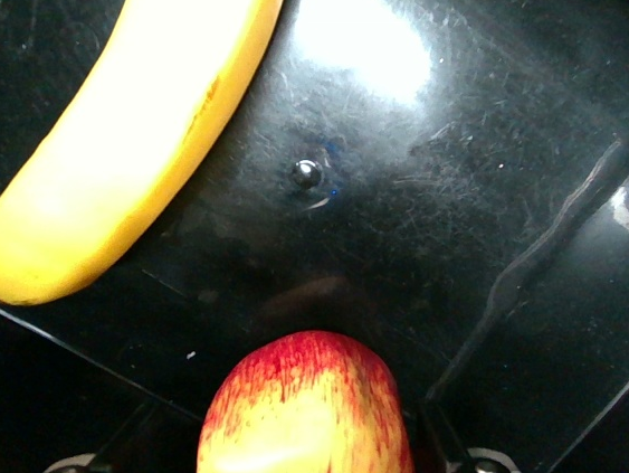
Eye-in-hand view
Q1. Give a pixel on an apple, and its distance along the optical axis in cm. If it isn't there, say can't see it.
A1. (x=305, y=426), 11.3 cm

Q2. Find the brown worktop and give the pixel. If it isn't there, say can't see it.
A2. can't see it

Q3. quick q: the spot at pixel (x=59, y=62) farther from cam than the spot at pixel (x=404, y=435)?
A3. yep

